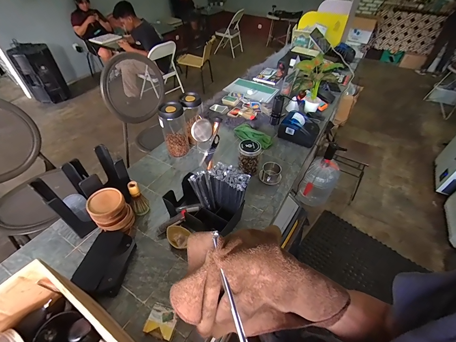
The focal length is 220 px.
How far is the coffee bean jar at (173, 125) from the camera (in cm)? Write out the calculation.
Endpoints: (168, 101), (178, 157)
Actual size ≈ 24.6 cm
Size in pixels = sqrt((178 - 168)^2 + (157 - 101)^2) = 57 px
Distance from the camera = focal length * actual size / size in pixels = 220 * 24.6 / 57 = 94.9 cm
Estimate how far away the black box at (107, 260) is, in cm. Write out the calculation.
Endpoints: (127, 234), (89, 294)
Actual size ≈ 20.7 cm
Size in pixels = sqrt((127 - 89)^2 + (294 - 234)^2) = 71 px
Distance from the camera = focal length * actual size / size in pixels = 220 * 20.7 / 71 = 64.1 cm
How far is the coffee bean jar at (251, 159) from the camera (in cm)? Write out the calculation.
Endpoints: (250, 139), (250, 175)
Actual size ≈ 14.6 cm
Size in pixels = 175 - 139 = 36 px
Distance from the camera = focal length * actual size / size in pixels = 220 * 14.6 / 36 = 89.2 cm
